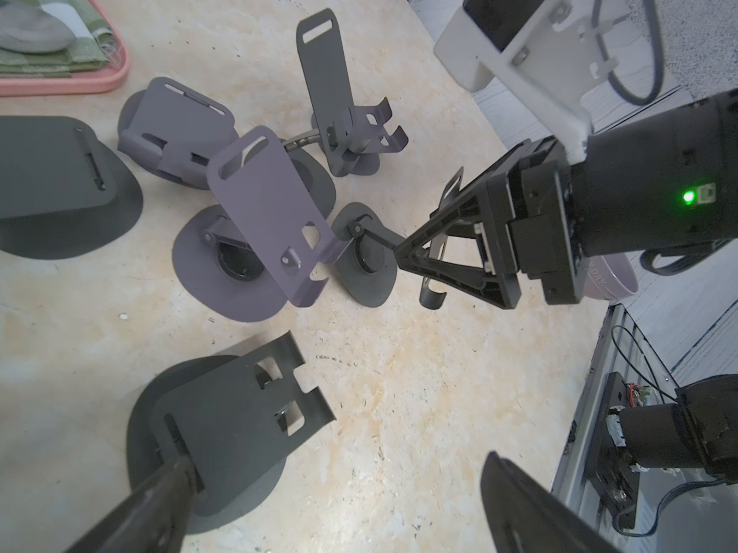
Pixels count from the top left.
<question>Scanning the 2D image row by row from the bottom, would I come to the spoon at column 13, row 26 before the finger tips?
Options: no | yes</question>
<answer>no</answer>
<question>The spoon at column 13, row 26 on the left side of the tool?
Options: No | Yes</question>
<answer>Yes</answer>
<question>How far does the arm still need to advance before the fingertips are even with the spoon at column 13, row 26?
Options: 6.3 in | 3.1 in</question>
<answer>6.3 in</answer>
